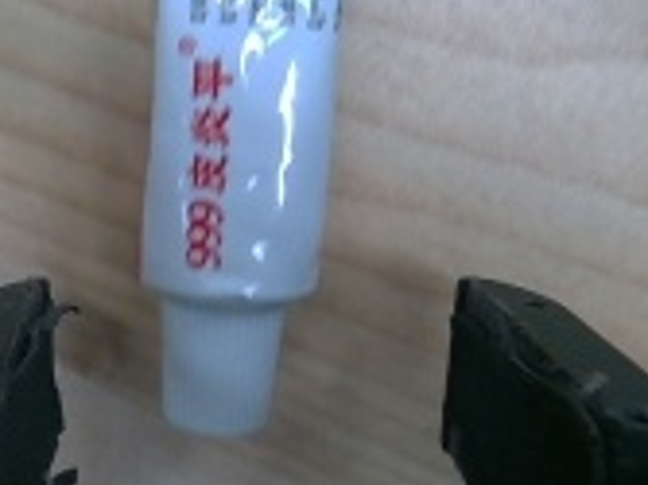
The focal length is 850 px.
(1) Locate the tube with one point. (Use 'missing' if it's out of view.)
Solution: (250,83)
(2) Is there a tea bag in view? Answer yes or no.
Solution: no
